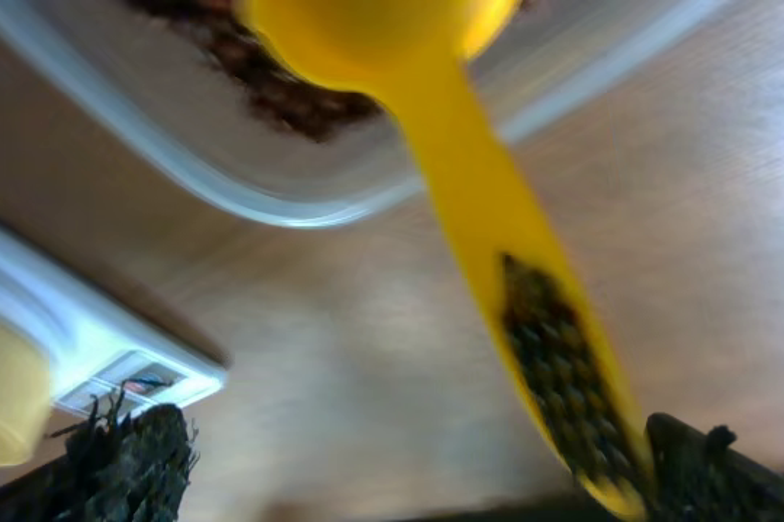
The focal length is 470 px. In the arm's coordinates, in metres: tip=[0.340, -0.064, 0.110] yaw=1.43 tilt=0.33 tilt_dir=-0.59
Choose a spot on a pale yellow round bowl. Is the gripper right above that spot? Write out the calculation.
Pale yellow round bowl: at (3, 370)
Spot straight below the gripper: (463, 150)
Gap right in the picture ≈ -0.238 m
Gap up in the picture ≈ -0.125 m
Picture right, in the arm's axes = (cos(yaw), sin(yaw)) = (cos(1.43), sin(1.43)) = (0.140, 0.990)
Picture up, in the arm's axes = (-sin(yaw), cos(yaw)) = (-0.990, 0.140)
Move = gap right × picture right + gap up × picture up = -0.238 × (0.140, 0.990) + (-0.125) × (-0.990, 0.140) = (0.090, -0.253) m
Target = tip + move = (0.340, -0.064) + (0.090, -0.253) = (0.430, -0.317) m
Distance to move = √(0.090² + (-0.253)²) = 0.269 m
Lined up (within 0.02 m)? 0.269 ≥ 0.02, so no
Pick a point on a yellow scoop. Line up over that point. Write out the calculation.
Yellow scoop: at (381, 48)
Spot straight below the gripper: (463, 150)
Gap right in the picture ≈ -0.014 m
Gap up in the picture ≈ 0.059 m
Picture right, in the arm's axes = (cos(yaw), sin(yaw)) = (cos(1.43), sin(1.43)) = (0.140, 0.990)
Picture up, in the arm's axes = (-sin(yaw), cos(yaw)) = (-0.990, 0.140)
Move = gap right × picture right + gap up × picture up = -0.014 × (0.140, 0.990) + 0.059 × (-0.990, 0.140) = (-0.060, -0.006) m
Target = tip + move = (0.340, -0.064) + (-0.060, -0.006) = (0.280, -0.070) m
Distance to move = √((-0.060)² + (-0.006)²) = 0.060 m
Lined up to begin with (within 0.02 m)? 0.060 ≥ 0.02, so no
